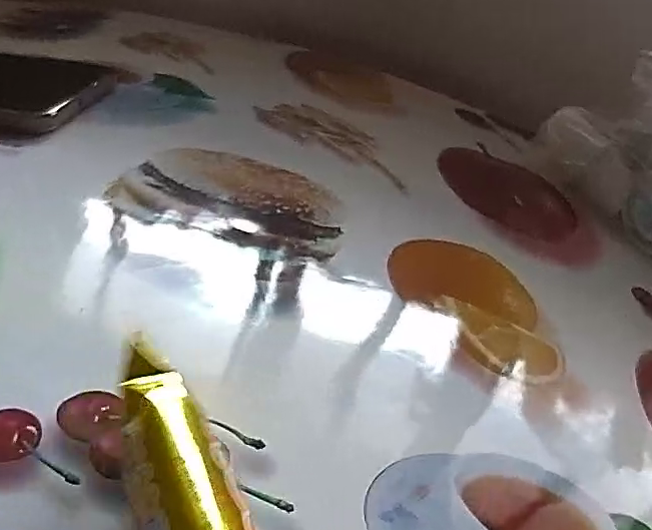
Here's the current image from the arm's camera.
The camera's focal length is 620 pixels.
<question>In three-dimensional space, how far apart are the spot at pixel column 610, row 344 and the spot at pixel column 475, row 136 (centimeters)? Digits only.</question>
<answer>16.9</answer>
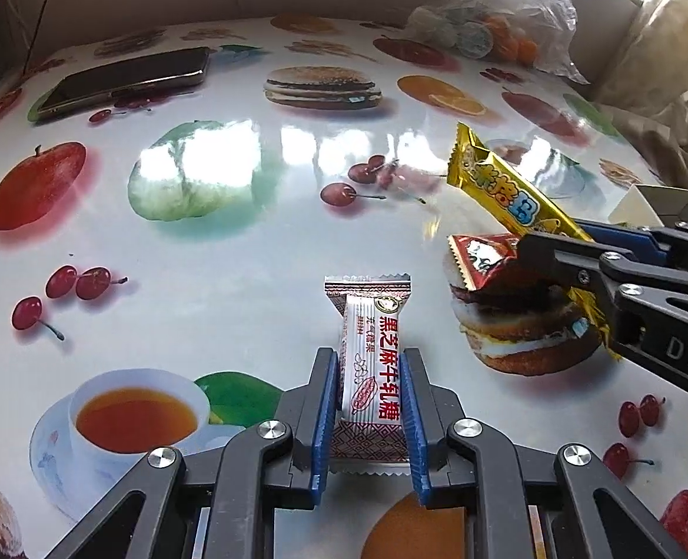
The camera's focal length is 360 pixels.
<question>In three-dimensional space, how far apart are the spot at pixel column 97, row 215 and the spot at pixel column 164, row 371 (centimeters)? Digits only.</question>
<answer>10.0</answer>
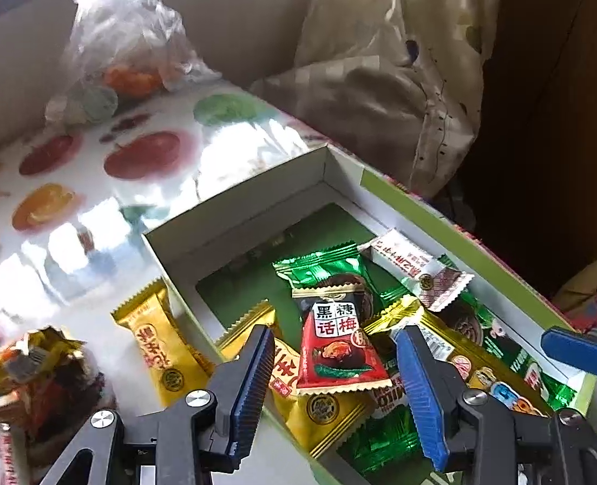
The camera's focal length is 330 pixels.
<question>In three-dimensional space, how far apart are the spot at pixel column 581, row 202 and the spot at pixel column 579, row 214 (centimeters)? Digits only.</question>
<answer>3.4</answer>
